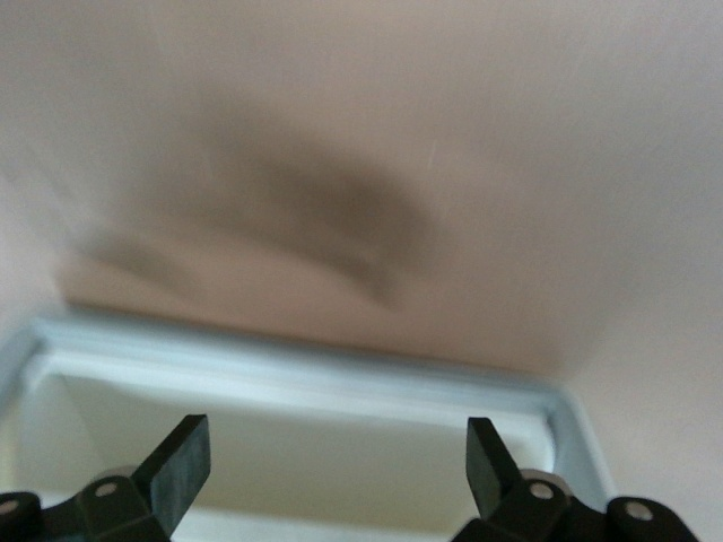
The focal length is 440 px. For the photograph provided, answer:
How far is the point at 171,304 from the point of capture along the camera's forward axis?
0.694ft

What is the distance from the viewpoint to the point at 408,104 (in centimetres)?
14.1

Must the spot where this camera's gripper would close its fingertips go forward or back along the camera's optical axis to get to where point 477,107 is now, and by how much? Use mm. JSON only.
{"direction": "back", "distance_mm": 24}

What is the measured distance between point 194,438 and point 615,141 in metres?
0.168

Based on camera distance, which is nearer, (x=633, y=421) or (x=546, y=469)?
(x=546, y=469)

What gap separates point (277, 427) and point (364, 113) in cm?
17.1

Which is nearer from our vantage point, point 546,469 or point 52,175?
point 52,175

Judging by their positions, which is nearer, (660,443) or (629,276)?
(629,276)

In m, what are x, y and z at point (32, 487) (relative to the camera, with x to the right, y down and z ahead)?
(-0.161, 0.102, 0.211)

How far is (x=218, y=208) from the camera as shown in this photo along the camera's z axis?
0.172 metres

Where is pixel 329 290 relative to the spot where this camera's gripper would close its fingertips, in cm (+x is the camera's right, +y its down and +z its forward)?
(-0.6, -5.5, 3.5)

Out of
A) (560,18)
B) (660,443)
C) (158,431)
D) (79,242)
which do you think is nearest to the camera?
(560,18)

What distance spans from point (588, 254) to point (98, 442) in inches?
10.59

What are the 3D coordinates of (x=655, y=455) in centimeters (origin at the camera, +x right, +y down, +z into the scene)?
(18.9, 11.7, 28.2)

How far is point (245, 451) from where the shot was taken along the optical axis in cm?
25.6

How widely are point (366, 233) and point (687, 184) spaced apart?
0.116 m

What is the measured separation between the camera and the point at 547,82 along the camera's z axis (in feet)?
0.437

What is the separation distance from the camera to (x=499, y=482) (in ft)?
0.374

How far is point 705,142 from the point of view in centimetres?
14.2

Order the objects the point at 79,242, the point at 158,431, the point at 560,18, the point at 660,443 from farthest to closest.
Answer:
the point at 660,443 > the point at 158,431 > the point at 79,242 > the point at 560,18

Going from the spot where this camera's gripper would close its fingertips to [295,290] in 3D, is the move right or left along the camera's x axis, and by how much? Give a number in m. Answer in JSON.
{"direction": "left", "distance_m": 0.021}

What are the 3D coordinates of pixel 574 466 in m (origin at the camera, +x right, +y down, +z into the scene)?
(0.105, 0.096, 0.217)

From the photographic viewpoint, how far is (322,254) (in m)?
0.184

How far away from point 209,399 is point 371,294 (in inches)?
3.85

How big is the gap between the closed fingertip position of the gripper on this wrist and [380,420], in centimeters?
7.3

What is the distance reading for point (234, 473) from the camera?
0.274 metres

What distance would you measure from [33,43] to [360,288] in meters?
0.141
